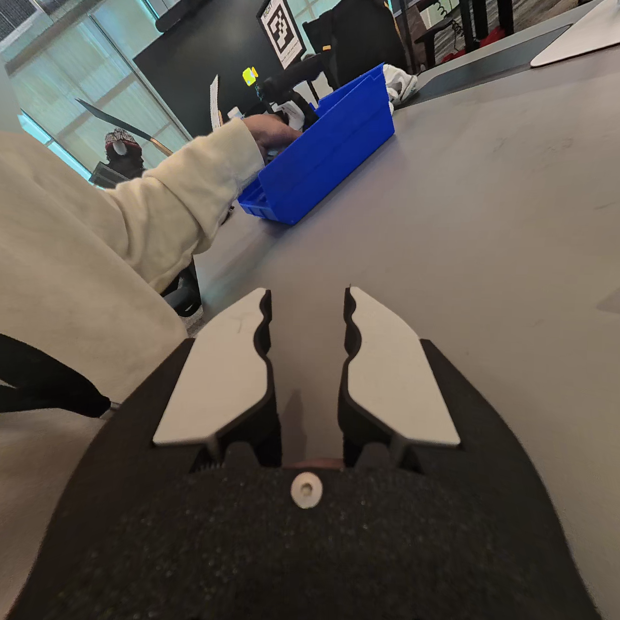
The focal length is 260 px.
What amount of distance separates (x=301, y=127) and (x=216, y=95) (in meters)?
2.064

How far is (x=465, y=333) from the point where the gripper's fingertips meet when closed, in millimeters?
108

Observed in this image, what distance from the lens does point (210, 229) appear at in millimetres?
424

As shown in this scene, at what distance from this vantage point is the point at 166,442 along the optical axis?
2.39 inches

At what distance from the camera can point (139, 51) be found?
3737 mm

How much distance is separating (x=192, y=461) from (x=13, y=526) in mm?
219

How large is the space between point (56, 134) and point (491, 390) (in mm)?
5873

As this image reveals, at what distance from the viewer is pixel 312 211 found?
18.13 inches

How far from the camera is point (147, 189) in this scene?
38.0 centimetres

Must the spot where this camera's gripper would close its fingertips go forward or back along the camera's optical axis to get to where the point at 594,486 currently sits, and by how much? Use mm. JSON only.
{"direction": "back", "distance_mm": 41}

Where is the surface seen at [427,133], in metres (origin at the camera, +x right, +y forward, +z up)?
(0.183, 0.407, 0.276)

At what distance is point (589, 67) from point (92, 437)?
0.621 meters

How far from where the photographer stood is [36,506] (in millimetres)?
176

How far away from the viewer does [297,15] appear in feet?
13.920

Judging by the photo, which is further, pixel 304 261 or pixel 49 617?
pixel 304 261

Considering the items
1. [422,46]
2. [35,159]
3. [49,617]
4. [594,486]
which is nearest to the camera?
[49,617]

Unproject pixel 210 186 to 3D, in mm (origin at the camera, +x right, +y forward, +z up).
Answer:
(-151, 396, 188)

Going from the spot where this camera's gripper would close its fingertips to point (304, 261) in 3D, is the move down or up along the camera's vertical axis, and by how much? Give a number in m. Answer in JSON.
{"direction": "up", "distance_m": 0.056}

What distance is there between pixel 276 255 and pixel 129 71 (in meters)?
5.428

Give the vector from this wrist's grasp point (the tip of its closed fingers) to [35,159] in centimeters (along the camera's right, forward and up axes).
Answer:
(-30.0, 14.1, 15.5)

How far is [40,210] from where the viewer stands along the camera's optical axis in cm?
25.1

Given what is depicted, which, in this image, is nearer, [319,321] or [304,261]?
[319,321]

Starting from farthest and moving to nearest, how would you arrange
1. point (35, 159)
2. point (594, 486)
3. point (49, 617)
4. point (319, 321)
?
point (35, 159)
point (319, 321)
point (594, 486)
point (49, 617)

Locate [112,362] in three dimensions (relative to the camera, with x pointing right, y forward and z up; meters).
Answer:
(-0.199, 0.262, -0.053)

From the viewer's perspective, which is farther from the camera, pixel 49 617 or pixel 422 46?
pixel 422 46

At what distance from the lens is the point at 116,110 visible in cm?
392.0

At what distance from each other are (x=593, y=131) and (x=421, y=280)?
19.6cm
